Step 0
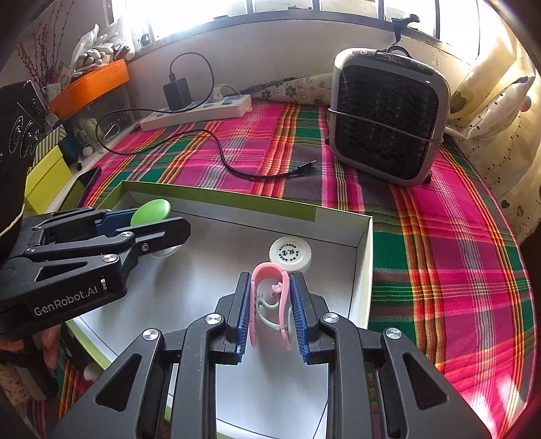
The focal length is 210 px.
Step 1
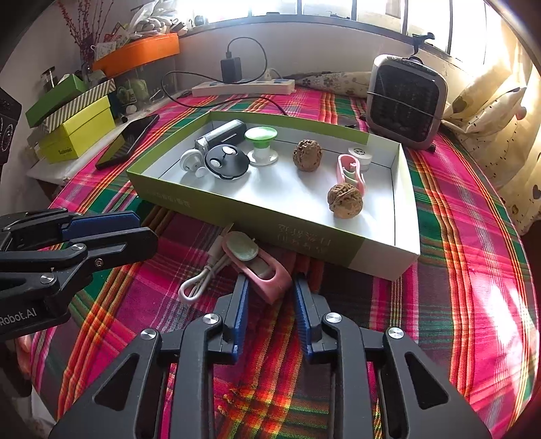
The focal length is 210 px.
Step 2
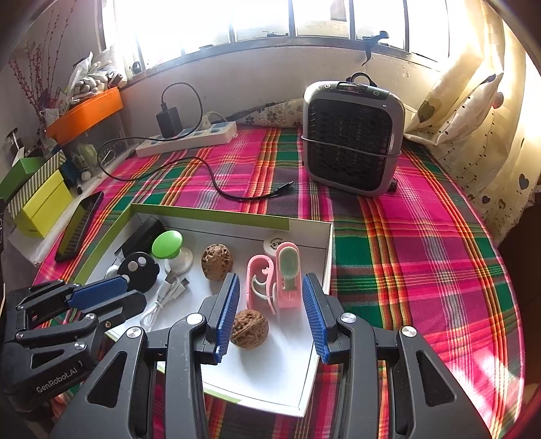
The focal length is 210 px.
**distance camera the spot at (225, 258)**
The depth is 0.169 meters.

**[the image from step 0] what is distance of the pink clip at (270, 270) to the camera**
Around 0.120 meters.

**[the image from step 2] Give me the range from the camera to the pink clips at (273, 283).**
That's 0.157 meters.

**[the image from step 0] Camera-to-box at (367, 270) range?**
Maybe 0.102 meters.

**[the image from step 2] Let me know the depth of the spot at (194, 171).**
It's 0.320 meters away.

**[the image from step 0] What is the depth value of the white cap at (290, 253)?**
0.129 meters.

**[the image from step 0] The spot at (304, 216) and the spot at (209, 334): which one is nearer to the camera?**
The spot at (209, 334), by the look of it.

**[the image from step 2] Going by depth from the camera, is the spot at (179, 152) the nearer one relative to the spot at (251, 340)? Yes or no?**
No

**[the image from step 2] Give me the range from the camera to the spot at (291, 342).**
About 0.136 meters.

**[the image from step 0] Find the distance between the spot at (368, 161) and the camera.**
0.186 meters or so.

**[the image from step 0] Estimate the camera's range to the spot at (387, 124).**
Depth: 0.150 meters.

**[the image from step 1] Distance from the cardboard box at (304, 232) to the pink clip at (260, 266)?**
About 0.032 meters.

